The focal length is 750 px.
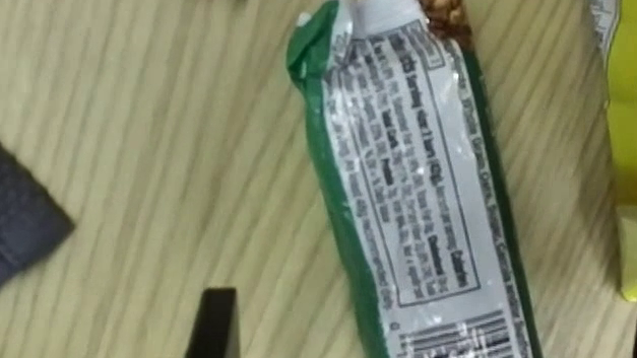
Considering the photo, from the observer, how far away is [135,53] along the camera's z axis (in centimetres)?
18.3

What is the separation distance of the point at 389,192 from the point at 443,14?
1.61 inches

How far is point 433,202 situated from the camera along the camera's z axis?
0.538ft

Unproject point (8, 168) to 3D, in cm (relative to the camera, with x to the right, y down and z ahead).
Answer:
(-7.6, -0.2, 18.3)

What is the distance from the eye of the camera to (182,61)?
0.602 ft

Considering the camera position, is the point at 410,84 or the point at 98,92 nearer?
the point at 410,84

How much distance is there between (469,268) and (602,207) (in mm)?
47

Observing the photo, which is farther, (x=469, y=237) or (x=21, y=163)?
(x=21, y=163)

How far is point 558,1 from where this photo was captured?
0.184 metres

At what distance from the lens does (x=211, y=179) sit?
187 mm

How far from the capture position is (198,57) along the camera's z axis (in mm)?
183

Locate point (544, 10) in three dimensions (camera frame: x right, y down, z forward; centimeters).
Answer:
(5.4, -4.0, 18.5)

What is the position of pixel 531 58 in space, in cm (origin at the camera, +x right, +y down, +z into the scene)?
(5.2, -2.9, 18.6)

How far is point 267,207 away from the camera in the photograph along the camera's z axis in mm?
188

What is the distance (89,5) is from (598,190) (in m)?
0.133

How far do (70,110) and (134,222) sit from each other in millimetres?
32

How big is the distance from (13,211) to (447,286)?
0.349ft

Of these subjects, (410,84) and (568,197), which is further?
(568,197)

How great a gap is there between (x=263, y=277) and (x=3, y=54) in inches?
3.31

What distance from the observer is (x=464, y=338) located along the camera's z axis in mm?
167

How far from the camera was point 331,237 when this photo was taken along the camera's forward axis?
18.9 cm
